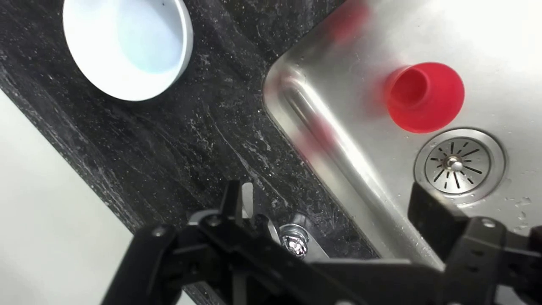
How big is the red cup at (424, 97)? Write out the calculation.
Real span ≈ 9.1 cm
Opposite edges: (387, 107), (463, 88)
Span in the image = √((463 − 387)² + (107 − 88)²) = 78 px
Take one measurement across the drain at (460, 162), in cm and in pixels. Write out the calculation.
Real span ≈ 11.6 cm
Opposite edges: (428, 143), (497, 184)
Span in the image = √((497 − 428)² + (184 − 143)²) = 80 px
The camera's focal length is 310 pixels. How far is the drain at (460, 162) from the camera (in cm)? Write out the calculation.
Depth = focal length × real span / span in the image = 310 × 11.6 / 80 = 45.0 cm
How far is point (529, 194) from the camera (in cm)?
43.4
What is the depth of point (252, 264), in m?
0.087
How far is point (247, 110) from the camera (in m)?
0.319
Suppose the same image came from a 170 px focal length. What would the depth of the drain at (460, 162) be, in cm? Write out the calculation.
Depth = focal length × real span / span in the image = 170 × 11.6 / 80 = 24.6 cm
